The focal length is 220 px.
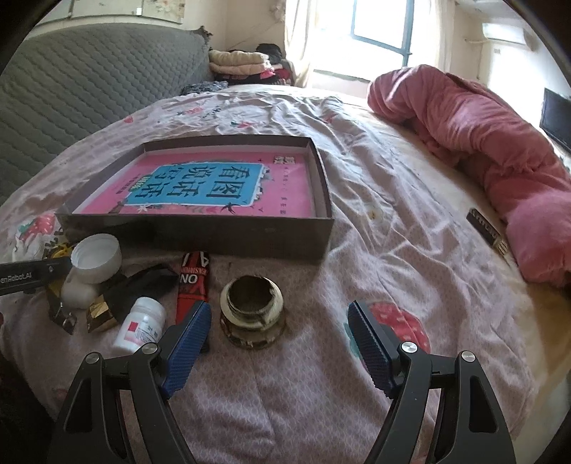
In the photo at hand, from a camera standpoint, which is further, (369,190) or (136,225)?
(369,190)

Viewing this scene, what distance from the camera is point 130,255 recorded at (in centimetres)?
16.9

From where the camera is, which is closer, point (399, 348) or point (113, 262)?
point (399, 348)

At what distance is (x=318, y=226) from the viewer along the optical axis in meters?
0.153

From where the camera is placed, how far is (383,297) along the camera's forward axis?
0.143 meters

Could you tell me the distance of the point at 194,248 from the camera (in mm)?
171

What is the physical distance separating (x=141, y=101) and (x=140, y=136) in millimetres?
660

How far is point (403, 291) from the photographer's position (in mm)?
155

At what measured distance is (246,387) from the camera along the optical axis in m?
0.104

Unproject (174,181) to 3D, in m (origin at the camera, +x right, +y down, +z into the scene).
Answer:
(-0.138, -0.082, 0.254)

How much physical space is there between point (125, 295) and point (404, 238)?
0.257 meters

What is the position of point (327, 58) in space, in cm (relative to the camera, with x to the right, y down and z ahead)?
(67.9, -273.6, 231.7)

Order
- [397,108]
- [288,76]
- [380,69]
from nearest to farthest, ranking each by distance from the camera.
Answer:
[397,108], [288,76], [380,69]

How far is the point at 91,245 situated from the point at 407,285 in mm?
275

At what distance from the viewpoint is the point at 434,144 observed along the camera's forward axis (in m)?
0.525

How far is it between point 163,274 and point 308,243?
11.3 centimetres

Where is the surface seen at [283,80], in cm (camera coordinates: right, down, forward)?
(1.5, -147.7, 157.5)

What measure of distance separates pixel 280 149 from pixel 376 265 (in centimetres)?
24.1

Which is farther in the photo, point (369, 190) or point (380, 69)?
point (380, 69)

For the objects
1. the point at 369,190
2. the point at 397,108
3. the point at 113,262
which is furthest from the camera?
the point at 397,108

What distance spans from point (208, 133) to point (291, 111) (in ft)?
0.986

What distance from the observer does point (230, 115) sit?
0.519m

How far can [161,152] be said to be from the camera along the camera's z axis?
1.074 feet
